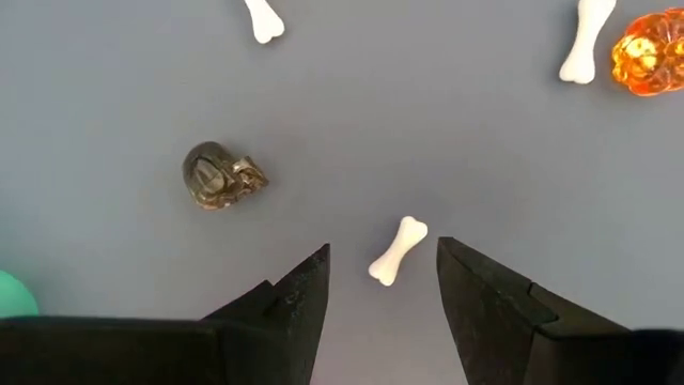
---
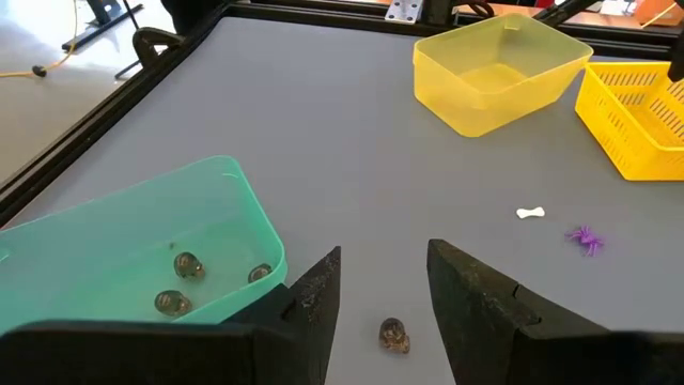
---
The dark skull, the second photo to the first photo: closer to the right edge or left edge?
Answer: left edge
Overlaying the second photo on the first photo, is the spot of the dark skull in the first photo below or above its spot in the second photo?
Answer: above
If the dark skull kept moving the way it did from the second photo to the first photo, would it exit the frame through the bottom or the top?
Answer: the top
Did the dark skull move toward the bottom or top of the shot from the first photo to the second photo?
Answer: bottom
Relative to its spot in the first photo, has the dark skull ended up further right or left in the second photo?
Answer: right
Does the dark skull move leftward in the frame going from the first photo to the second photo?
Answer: no
